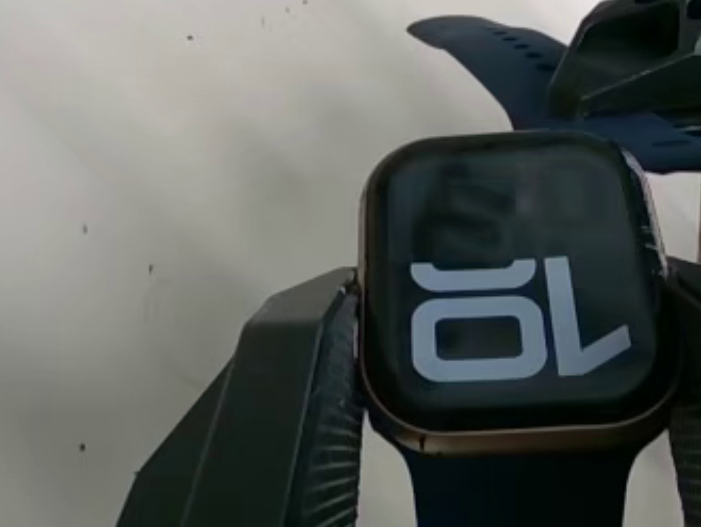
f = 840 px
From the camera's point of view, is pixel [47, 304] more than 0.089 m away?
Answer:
Yep.
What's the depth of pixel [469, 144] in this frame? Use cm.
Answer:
The camera is 10.3 cm from pixel [469, 144].
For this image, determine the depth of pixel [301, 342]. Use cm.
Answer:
That's 8.1 cm.
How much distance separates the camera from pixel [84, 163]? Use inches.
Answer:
7.0 in from the camera.
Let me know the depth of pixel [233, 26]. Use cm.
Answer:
The camera is 23.1 cm from pixel [233, 26].
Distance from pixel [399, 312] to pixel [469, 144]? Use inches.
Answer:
roughly 1.0 in
